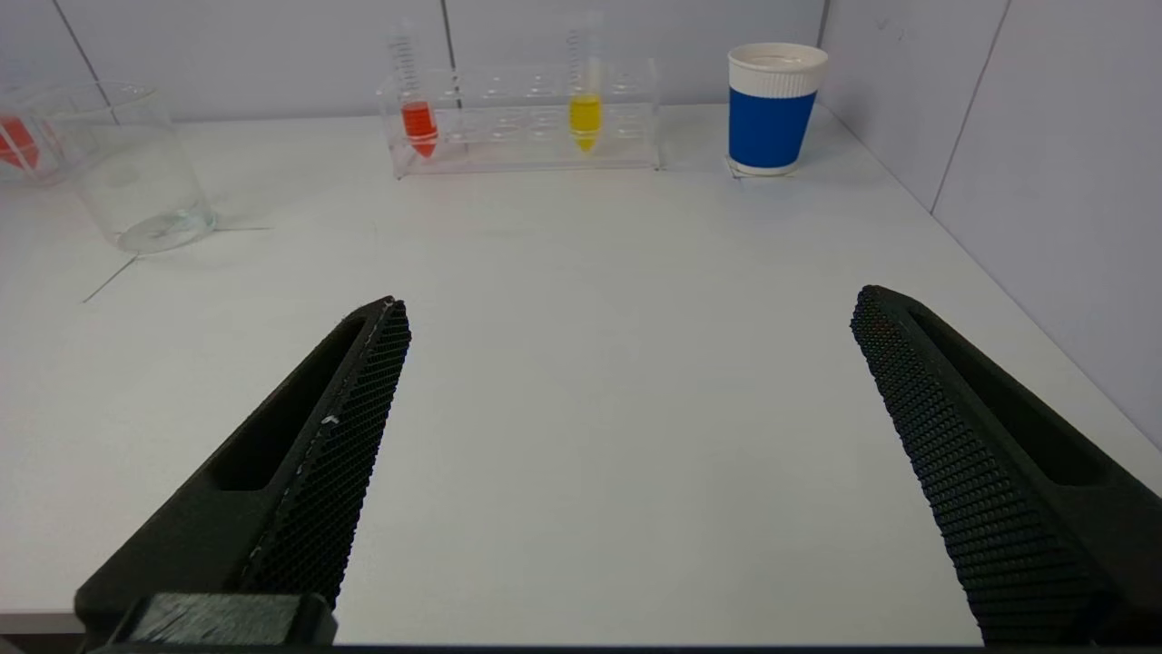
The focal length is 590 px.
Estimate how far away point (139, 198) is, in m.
0.416
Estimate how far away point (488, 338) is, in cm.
34.2
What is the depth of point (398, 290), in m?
0.385
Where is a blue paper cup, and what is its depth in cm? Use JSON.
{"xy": [776, 69], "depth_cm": 44.0}
